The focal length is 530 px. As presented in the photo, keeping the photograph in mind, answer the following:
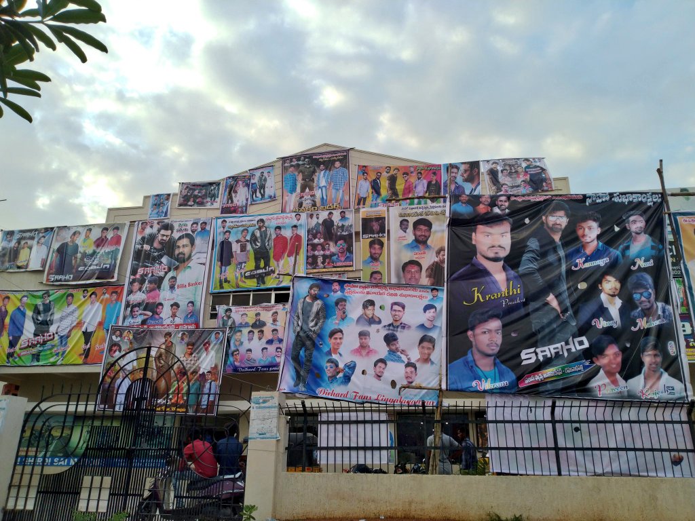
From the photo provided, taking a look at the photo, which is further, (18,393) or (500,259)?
(18,393)

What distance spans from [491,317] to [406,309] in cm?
170

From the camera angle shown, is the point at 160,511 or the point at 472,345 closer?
the point at 160,511

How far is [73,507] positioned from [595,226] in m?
9.96

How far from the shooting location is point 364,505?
25.7 feet

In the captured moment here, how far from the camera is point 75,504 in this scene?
7.44 meters

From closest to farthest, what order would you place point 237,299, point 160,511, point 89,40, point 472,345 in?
point 89,40 < point 160,511 < point 472,345 < point 237,299

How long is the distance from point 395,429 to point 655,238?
603 cm

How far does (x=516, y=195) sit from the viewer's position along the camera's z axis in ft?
36.5

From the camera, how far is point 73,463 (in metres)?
7.98

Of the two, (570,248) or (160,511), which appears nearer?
(160,511)

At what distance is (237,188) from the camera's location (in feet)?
71.7

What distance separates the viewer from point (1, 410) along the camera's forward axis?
25.3 ft

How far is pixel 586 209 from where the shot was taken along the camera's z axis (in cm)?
1049

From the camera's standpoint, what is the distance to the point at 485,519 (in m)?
7.59

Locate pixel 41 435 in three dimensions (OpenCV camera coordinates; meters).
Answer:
(-4.25, 2.44, 7.39)

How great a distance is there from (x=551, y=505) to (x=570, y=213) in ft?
18.1

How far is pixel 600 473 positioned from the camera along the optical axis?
798cm

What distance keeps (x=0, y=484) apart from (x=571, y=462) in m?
8.26

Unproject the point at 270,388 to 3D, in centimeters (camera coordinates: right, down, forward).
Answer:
(-267, 443, 1842)

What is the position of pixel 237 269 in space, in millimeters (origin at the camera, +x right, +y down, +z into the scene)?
(-4062, 340, 19719)

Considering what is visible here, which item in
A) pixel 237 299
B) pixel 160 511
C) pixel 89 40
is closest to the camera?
pixel 89 40

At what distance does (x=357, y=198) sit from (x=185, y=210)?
23.6ft
